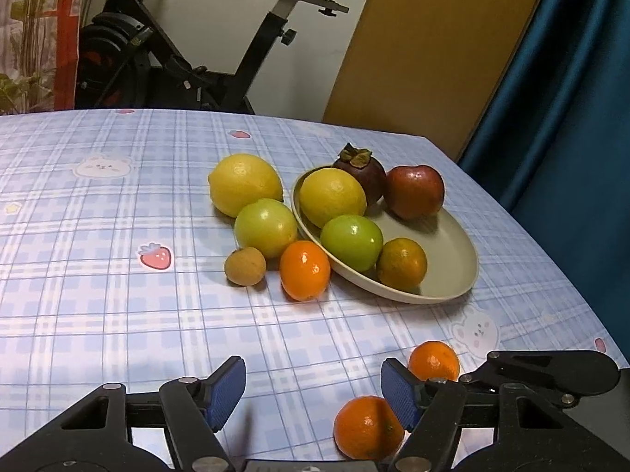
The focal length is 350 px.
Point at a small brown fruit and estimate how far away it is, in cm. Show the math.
Pixel: (245, 266)
Opposite edges: (224, 267), (266, 267)
Size in the image = 266 - 224 = 42 px
Physical size ≈ 2.9 cm
Depth = focal length × physical size / size in the image = 350 × 2.9 / 42 = 24.2 cm
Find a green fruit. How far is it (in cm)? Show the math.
Pixel: (266, 227)
Opposite edges: (237, 215), (296, 241)
Size in the image = √((296 - 237)² + (241 - 215)²) = 64 px
Physical size ≈ 4.7 cm
Depth = focal length × physical size / size in the image = 350 × 4.7 / 64 = 25.7 cm
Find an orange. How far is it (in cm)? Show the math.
Pixel: (304, 269)
Opposite edges: (299, 240), (311, 300)
Size in the image = √((311 - 299)² + (300 - 240)²) = 61 px
Physical size ≈ 4.3 cm
Depth = focal length × physical size / size in the image = 350 × 4.3 / 61 = 24.7 cm
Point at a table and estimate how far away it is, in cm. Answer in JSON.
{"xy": [63, 247], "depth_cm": 21.7}
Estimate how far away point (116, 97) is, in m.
0.952
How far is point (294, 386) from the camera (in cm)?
20.7
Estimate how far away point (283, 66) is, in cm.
112.9
